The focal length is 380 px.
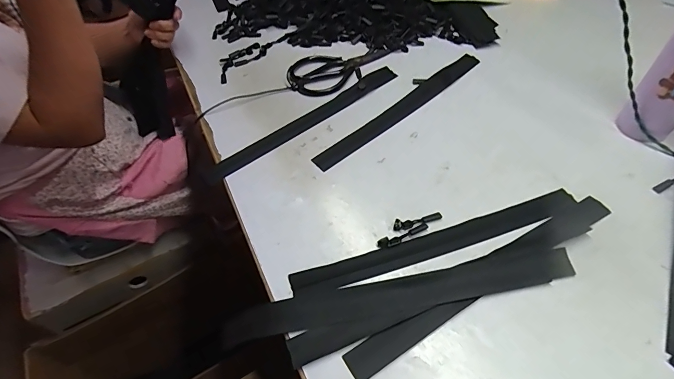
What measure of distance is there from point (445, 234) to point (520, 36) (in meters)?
0.469

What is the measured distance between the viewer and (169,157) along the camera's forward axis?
0.700 meters

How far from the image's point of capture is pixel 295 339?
374mm

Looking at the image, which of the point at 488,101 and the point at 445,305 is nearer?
the point at 445,305

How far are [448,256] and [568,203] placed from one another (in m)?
0.172

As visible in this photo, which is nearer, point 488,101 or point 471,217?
point 471,217

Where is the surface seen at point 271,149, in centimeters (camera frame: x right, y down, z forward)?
(-9.5, -5.8, 54.4)

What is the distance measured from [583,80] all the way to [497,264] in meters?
0.390

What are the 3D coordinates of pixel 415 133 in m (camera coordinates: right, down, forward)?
(0.114, -0.082, 0.549)

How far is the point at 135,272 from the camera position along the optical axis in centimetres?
79.4

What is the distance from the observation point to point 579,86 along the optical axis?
0.600 meters

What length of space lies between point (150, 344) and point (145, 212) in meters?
0.385

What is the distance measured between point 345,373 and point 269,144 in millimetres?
326

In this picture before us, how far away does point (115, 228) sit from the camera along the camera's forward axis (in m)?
0.695

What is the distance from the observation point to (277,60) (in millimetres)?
667

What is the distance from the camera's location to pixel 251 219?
1.532 feet

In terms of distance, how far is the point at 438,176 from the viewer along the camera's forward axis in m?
0.497

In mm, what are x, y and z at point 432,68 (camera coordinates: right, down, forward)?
(160, -202, 631)

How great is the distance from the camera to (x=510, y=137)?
535 mm

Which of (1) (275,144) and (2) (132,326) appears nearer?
(1) (275,144)

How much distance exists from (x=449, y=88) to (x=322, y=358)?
1.491 feet

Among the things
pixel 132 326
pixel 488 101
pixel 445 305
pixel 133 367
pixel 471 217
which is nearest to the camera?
pixel 445 305

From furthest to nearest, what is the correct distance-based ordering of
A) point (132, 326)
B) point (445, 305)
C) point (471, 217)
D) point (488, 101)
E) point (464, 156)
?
1. point (132, 326)
2. point (488, 101)
3. point (464, 156)
4. point (471, 217)
5. point (445, 305)
